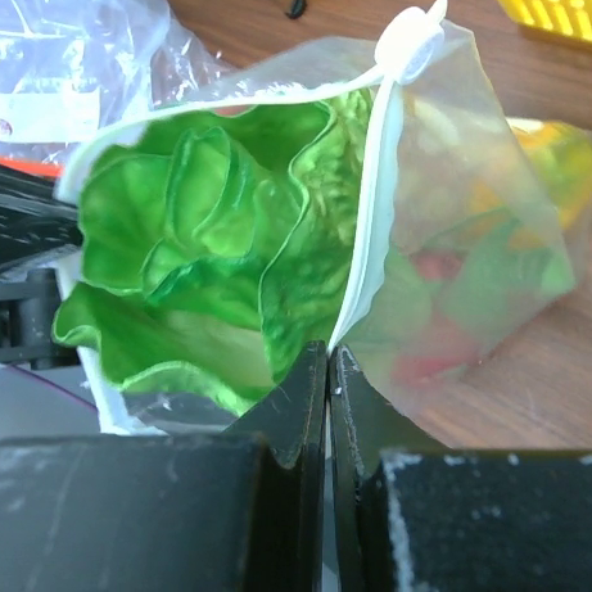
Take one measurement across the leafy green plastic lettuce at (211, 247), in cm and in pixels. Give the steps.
Physical size ≈ 10.0 cm
Edge pixels: (183, 389), (238, 116)
Size in pixels = √((238 - 183)² + (389 - 116)²) = 278 px
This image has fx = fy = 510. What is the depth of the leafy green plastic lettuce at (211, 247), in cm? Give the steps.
Distance from the camera = focal length · physical size / size in pixels = 510 · 10.0 / 278 = 18.3 cm
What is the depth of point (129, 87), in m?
0.524
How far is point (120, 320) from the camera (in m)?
0.203
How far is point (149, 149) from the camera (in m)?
0.181
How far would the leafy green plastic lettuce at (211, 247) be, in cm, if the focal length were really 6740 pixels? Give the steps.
Distance from the camera = focal length · physical size / size in pixels = 6740 · 10.0 / 278 = 242.4 cm
